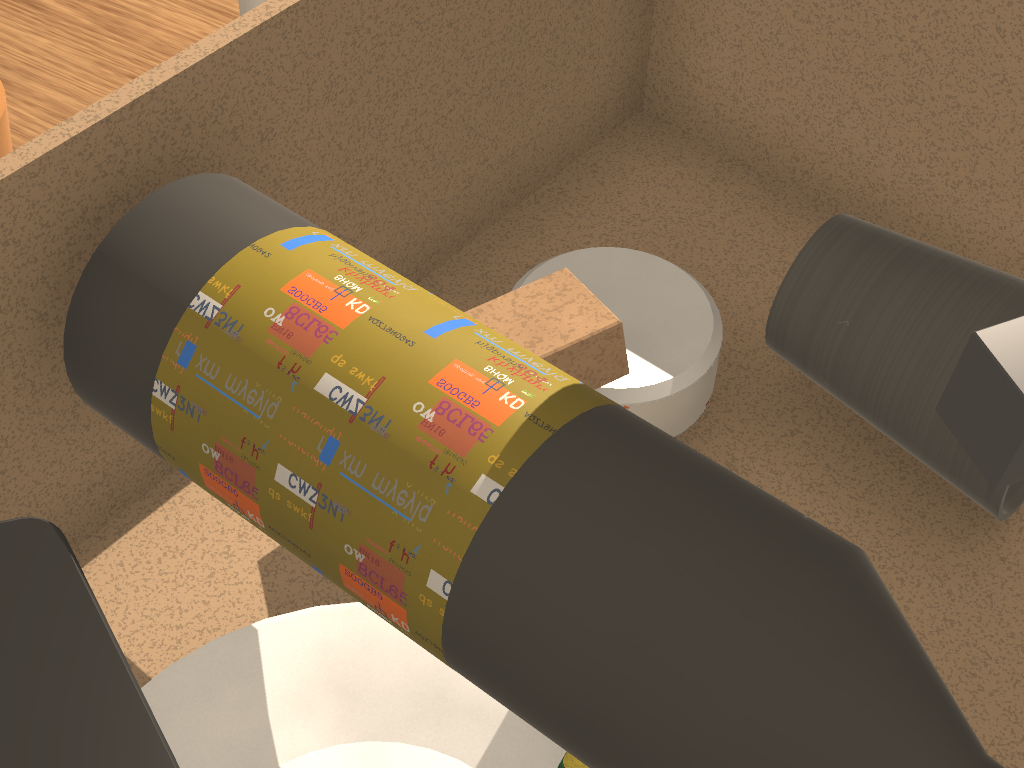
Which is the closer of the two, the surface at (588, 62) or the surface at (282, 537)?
the surface at (282, 537)
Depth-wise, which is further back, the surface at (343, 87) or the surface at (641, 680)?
the surface at (343, 87)
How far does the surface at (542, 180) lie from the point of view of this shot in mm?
about 723 millimetres
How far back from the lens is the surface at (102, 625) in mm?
about 446 millimetres
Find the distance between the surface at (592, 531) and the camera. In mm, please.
about 408 millimetres
